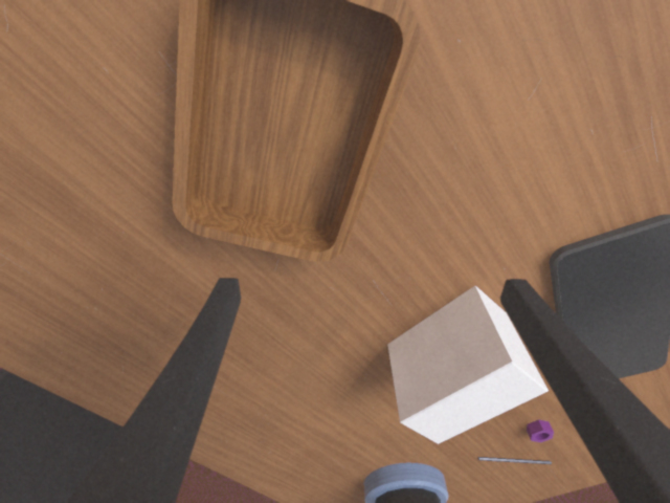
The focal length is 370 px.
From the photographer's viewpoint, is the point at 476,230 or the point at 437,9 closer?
the point at 437,9

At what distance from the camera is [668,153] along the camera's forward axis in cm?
19.3

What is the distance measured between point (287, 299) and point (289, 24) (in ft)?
0.530

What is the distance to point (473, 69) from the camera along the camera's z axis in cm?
17.0

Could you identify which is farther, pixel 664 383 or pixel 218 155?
pixel 664 383

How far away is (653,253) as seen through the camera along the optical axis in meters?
0.220

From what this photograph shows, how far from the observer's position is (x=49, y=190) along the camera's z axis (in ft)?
0.669

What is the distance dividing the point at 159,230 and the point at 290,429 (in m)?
0.230

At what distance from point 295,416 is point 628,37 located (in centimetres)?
34.3

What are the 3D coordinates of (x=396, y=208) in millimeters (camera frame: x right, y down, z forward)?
(35, -25, 211)

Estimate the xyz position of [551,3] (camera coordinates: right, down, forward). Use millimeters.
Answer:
(92, -105, 155)

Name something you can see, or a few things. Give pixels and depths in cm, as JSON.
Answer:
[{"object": "tray", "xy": [285, 116], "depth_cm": 17.9}, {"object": "phone", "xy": [618, 294], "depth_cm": 24.0}, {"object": "nut", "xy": [539, 431], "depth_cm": 33.2}, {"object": "box", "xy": [461, 368], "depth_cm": 21.5}]

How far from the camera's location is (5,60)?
16.7 centimetres

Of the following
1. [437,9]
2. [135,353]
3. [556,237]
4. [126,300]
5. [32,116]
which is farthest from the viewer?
[135,353]

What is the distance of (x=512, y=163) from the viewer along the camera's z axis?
0.196 meters

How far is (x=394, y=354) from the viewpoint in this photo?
0.265 metres

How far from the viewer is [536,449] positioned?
1.213 ft

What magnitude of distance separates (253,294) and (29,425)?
150.6 centimetres
